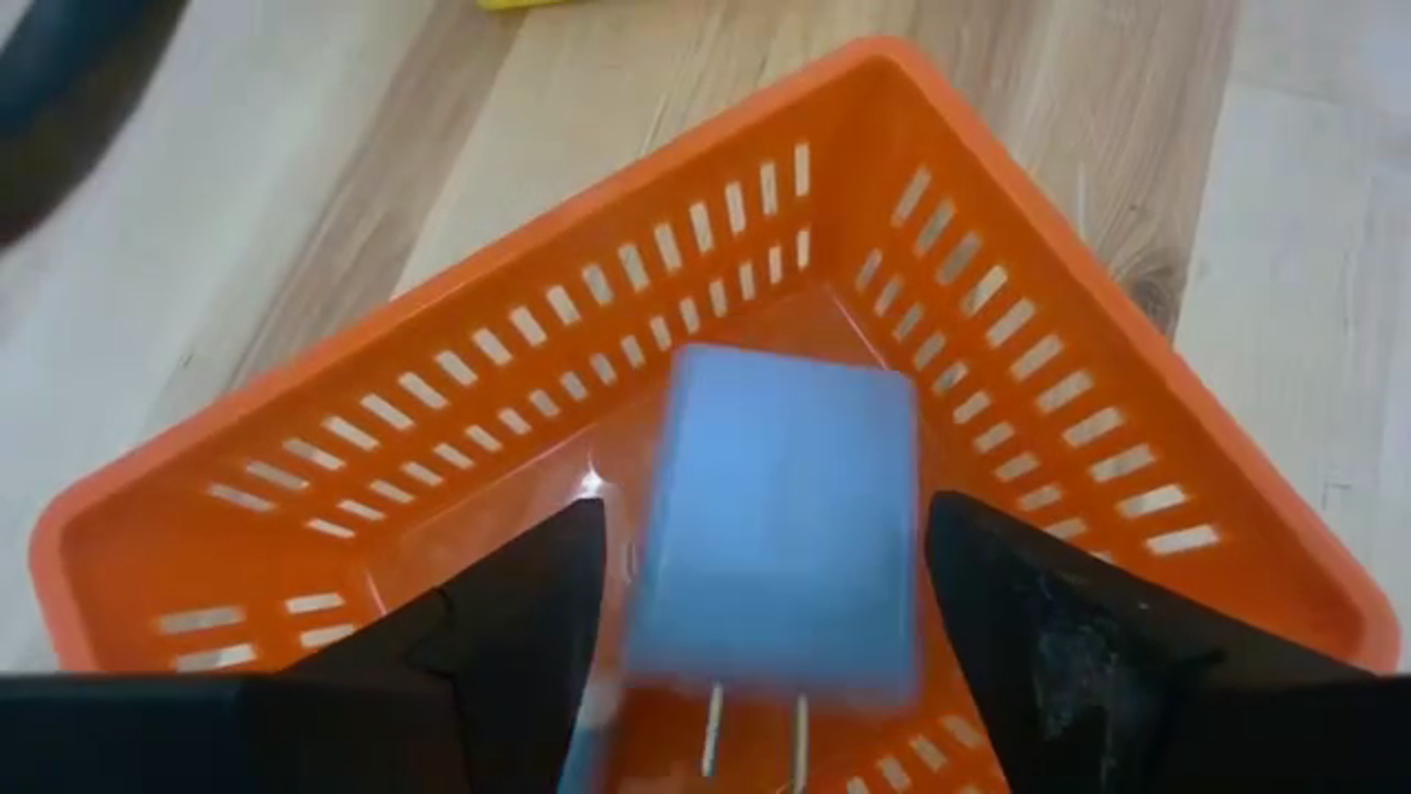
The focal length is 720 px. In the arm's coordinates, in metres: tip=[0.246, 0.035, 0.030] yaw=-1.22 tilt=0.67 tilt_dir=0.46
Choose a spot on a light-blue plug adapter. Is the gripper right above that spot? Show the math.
Light-blue plug adapter: pixel (772, 530)
Spot straight below the gripper: (776, 536)
Offset right in the picture ≈ -0.001 m
Offset up in the picture ≈ 0.001 m
Picture right, in the arm's axes = (cos(yaw), sin(yaw)) = (cos(-1.22), sin(-1.22)) = (0.344, -0.939)
Picture up, in the arm's axes = (-sin(yaw), cos(yaw)) = (0.939, 0.344)
Move = offset right × picture right + offset up × picture up = -0.001 × (0.344, -0.939) + 0.001 × (0.939, 0.344) = (0.001, 0.001) m
Goal = tip + move = (0.246, 0.035) + (0.001, 0.001) = (0.247, 0.036) m
Distance to move = √(0.001² + 0.001²) = 0.001 m
Lined up (within 0.02 m)? 0.001 < 0.02, so yes
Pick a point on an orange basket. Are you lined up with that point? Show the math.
Orange basket: pixel (397, 475)
Spot straight below the gripper: (776, 536)
Offset right in the picture ≈ -0.073 m
Offset up in the picture ≈ 0.014 m
Picture right, in the arm's axes = (cos(yaw), sin(yaw)) = (cos(-1.22), sin(-1.22)) = (0.344, -0.939)
Picture up, in the arm's axes = (-sin(yaw), cos(yaw)) = (0.939, 0.344)
Move = offset right × picture right + offset up × picture up = -0.073 × (0.344, -0.939) + 0.014 × (0.939, 0.344) = (-0.012, 0.073) m
Goal = tip + move = (0.246, 0.035) + (-0.012, 0.073) = (0.234, 0.108) m
Distance to move = √((-0.012)² + 0.073²) = 0.074 m
Lined up (within 0.02 m)? 0.074 ≥ 0.02, so no
